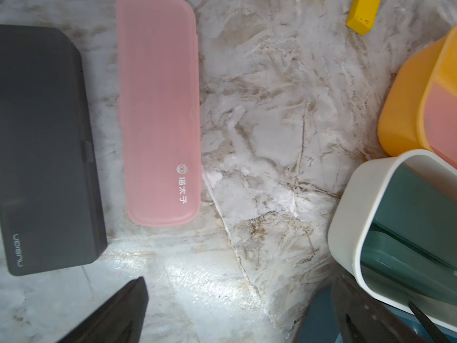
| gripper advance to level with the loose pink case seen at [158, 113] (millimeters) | 137 |
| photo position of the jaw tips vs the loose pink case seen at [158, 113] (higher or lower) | lower |
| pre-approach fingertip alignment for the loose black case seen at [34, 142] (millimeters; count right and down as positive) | (-173, -40) |
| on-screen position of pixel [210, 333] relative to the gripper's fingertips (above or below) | below |
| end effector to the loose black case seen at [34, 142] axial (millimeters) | 96 |
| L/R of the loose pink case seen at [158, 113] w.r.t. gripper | left |
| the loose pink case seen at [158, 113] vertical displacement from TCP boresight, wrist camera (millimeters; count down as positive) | -55 |
